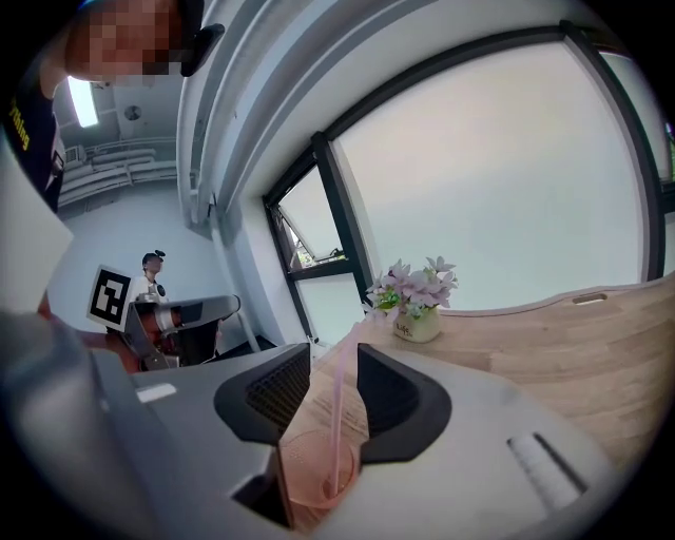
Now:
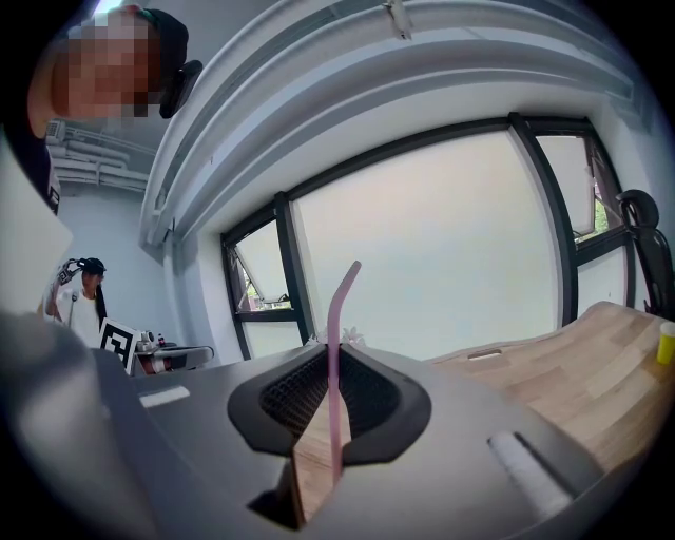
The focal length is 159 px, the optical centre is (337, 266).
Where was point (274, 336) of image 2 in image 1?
[330, 291]
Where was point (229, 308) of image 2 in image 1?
[281, 269]
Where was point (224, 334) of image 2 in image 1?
[278, 295]
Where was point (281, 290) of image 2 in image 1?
[332, 244]
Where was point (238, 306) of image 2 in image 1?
[290, 265]
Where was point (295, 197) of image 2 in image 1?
[335, 136]
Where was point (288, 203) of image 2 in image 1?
[328, 143]
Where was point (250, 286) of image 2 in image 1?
[299, 244]
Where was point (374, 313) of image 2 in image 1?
[444, 256]
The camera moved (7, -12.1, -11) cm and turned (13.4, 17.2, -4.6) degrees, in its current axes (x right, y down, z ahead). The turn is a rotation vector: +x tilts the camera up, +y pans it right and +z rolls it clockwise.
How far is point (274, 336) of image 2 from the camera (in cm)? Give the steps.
Match in image 1: (330, 291)
Lens distortion: too large to triangulate
Depth by eye ≈ 125.6 cm
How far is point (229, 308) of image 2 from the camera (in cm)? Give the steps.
Match in image 1: (281, 269)
Lens distortion: too large to triangulate
Depth by eye ≈ 140.8 cm
